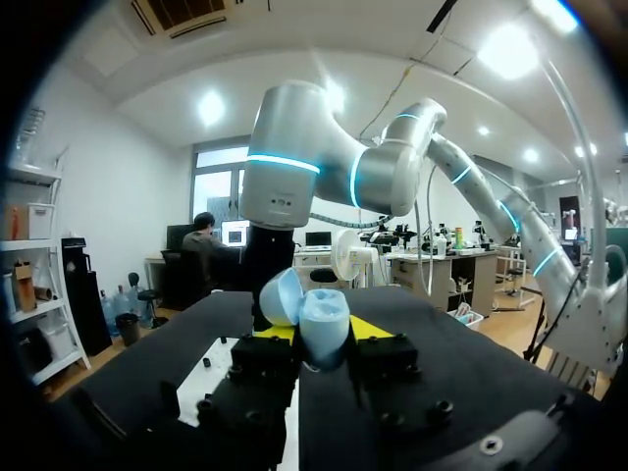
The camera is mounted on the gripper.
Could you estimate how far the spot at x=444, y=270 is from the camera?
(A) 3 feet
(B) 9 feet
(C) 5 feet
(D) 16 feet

C

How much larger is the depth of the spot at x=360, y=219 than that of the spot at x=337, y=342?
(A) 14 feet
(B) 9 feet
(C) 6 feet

B

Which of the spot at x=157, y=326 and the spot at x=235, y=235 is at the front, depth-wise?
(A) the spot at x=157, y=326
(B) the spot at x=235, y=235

A

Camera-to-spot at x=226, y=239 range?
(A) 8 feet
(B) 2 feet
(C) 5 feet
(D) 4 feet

A

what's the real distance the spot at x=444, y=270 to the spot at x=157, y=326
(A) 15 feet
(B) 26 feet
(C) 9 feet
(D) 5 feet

C

